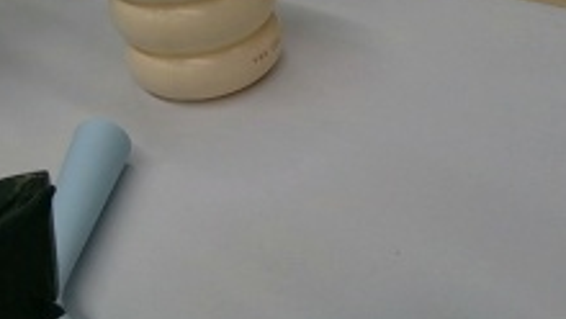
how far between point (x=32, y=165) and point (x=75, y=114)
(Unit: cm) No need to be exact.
5 centimetres
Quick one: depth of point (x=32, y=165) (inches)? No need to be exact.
12 inches
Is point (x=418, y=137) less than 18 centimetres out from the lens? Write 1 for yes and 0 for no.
0
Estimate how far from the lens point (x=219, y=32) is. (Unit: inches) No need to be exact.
12 inches
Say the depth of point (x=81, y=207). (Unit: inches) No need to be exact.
10 inches
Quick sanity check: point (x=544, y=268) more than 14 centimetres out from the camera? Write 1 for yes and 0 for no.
1
